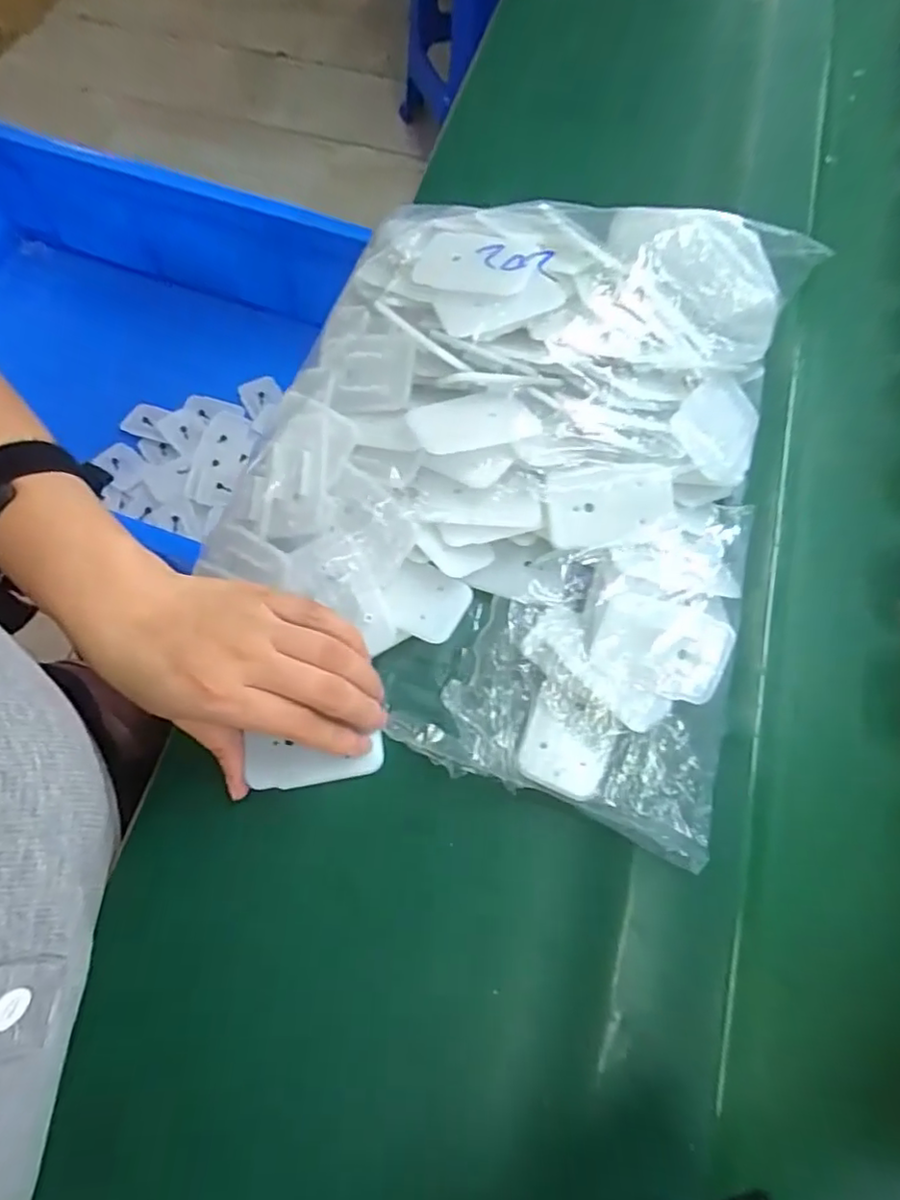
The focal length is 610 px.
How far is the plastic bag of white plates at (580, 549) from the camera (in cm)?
33.9
